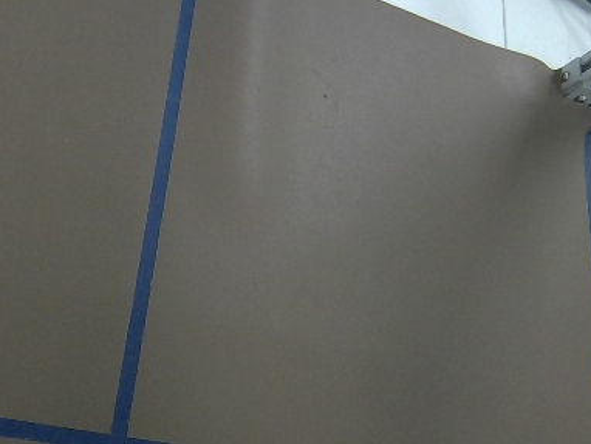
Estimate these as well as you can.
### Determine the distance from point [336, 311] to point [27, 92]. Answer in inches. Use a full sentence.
The distance from point [336, 311] to point [27, 92] is 10.0 inches.

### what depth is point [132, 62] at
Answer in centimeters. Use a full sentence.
The camera sees point [132, 62] at a depth of 50.0 centimeters.

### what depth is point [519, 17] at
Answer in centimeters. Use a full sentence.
In this image, the depth of point [519, 17] is roughly 89.9 centimeters.

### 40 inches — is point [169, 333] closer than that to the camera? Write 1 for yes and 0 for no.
1

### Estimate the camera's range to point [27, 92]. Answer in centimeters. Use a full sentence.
Point [27, 92] appears at a camera distance of 45.5 centimeters.

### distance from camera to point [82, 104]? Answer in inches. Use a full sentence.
In camera coordinates, point [82, 104] has a depth of 18.5 inches.

